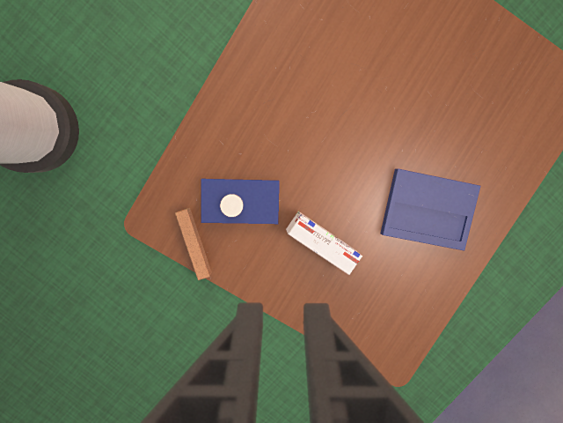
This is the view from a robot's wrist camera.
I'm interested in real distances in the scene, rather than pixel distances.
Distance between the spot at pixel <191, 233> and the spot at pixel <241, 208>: 5.8 cm
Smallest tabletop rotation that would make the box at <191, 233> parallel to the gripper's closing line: 73°
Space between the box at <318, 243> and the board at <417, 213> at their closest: 3.3 cm
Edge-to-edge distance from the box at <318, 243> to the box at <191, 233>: 9.2 cm
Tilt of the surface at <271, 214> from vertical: 90°
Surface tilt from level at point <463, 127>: 0°
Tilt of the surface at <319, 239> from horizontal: 0°
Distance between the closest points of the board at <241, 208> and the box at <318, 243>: 1.1 cm
